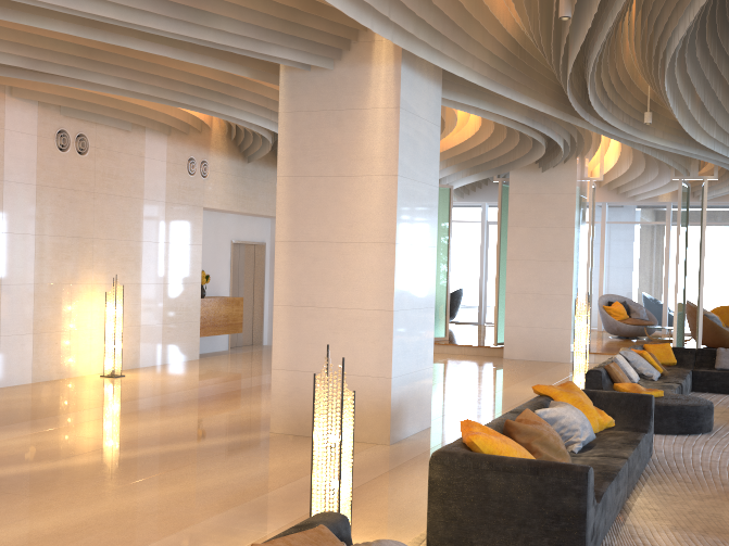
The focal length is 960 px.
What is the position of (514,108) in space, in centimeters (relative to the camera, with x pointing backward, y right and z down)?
(-1172, 181, -199)

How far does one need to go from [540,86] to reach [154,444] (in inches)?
229

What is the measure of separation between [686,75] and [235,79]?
5.11m

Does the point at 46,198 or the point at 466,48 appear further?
the point at 46,198

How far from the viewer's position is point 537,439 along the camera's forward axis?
20.7 feet

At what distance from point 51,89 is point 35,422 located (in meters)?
4.78

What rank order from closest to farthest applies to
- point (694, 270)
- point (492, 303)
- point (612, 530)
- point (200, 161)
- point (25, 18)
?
point (612, 530) → point (25, 18) → point (200, 161) → point (694, 270) → point (492, 303)

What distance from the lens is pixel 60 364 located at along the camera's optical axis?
42.8ft

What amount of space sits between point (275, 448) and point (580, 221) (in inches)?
443

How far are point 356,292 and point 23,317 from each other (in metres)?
5.46

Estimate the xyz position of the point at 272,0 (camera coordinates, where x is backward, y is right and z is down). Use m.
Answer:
(-8.15, -0.78, -2.30)

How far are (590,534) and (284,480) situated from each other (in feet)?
9.05

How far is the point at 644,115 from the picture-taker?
11887 mm

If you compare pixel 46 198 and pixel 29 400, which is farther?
pixel 46 198

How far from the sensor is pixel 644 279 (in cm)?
2477

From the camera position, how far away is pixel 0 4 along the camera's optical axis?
24.4 ft

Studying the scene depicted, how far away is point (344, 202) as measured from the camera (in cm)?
910

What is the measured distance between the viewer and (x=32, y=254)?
40.9 feet

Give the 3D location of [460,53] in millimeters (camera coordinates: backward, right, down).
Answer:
(-9035, 887, -2041)

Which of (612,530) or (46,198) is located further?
(46,198)

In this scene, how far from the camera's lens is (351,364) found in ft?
29.7

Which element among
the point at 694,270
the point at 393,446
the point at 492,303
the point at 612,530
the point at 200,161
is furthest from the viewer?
the point at 492,303

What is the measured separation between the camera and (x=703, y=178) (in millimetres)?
17433
